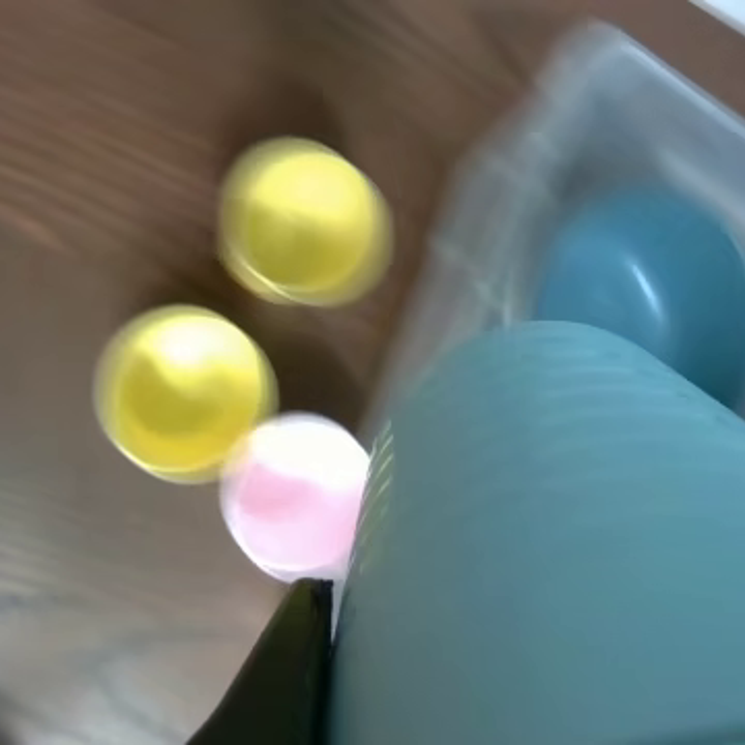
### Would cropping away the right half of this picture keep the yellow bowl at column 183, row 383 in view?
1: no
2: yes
2

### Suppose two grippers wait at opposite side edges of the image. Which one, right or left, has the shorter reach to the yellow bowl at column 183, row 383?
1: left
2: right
1

